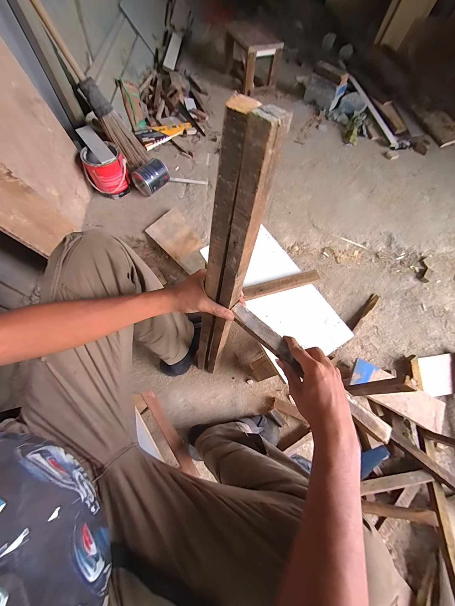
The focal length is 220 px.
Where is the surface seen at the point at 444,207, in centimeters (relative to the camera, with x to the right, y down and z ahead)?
(105.0, -46.1, 108.4)

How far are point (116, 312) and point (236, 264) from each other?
212 millimetres

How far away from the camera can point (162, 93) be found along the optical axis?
126.5cm

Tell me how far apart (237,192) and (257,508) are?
1.339 ft

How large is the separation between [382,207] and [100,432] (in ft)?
4.428

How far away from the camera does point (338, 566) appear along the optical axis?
0.213 metres

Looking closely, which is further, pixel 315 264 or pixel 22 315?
pixel 315 264

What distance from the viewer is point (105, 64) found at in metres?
1.140

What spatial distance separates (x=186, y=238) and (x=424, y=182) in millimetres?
1254

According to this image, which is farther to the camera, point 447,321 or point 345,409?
point 447,321

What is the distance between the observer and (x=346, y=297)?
91.0 cm

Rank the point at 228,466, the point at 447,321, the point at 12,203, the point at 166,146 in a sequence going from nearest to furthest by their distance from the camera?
the point at 228,466, the point at 12,203, the point at 447,321, the point at 166,146

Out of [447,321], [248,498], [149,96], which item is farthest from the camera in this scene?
[149,96]

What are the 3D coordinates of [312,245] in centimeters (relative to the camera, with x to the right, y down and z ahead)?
(37.1, -25.3, 98.2)

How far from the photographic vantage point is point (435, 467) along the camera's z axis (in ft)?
2.103

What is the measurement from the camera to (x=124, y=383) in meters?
0.418

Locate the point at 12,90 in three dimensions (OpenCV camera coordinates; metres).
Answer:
(-0.642, -0.634, 0.670)

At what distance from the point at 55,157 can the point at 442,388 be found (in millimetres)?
1618

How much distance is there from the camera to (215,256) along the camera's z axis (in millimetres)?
307

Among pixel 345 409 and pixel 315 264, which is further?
pixel 315 264

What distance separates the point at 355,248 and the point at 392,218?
258 millimetres

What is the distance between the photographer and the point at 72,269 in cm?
37.6

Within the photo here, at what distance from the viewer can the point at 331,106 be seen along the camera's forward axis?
1.329 m
